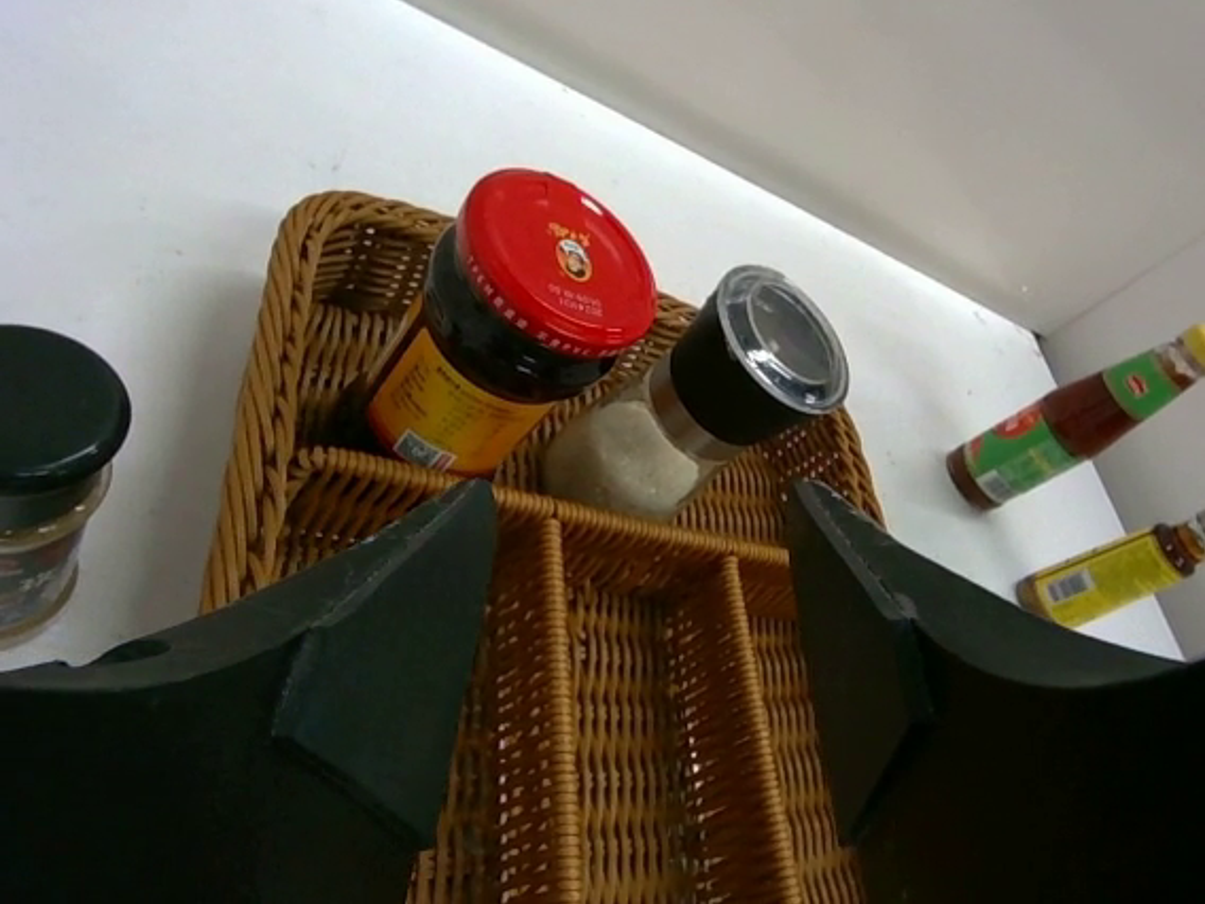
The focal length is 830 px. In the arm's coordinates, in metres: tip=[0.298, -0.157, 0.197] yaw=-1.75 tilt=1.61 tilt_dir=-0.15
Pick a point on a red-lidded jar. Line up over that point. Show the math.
Red-lidded jar: pixel (539, 285)
Going straight down, the gripper lands at: (303, 777)
Error right in the image ≈ -0.009 m (as if seen from straight overhead; perspective puts the point's pixel right of the landing spot)
Error up in the image ≈ 0.092 m
Image right, in the arm's axes = (cos(yaw), sin(yaw)) = (cos(-1.75), sin(-1.75)) = (-0.178, -0.984)
Image up, in the arm's axes = (-sin(yaw), cos(yaw)) = (0.984, -0.178)
Move = error right * image right + error up * image up = -0.009 * (-0.178, -0.984) + 0.092 * (0.984, -0.178) = (0.092, -0.008) m
Goal = tip + move = (0.298, -0.157) + (0.092, -0.008) = (0.390, -0.165) m
Distance to move = sqrt(0.092^2 + (-0.008)^2) = 0.092 m
Lined up to begin with (within 0.02 m)? 0.092 >= 0.02, so no
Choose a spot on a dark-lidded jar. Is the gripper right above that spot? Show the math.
Dark-lidded jar: pixel (64, 397)
Going straight down, the gripper lands at: (303, 777)
Error right in the image ≈ -0.096 m
Error up in the image ≈ 0.034 m
Image right, in the arm's axes = (cos(yaw), sin(yaw)) = (cos(-1.75), sin(-1.75)) = (-0.178, -0.984)
Image up, in the arm's axes = (-sin(yaw), cos(yaw)) = (0.984, -0.178)
Move = error right * image right + error up * image up = -0.096 * (-0.178, -0.984) + 0.034 * (0.984, -0.178) = (0.051, 0.088) m
Goal = tip + move = (0.298, -0.157) + (0.051, 0.088) = (0.349, -0.069) m
Distance to move = sqrt(0.051^2 + 0.088^2) = 0.102 m
Lined up (within 0.02 m)? 0.102 >= 0.02, so no
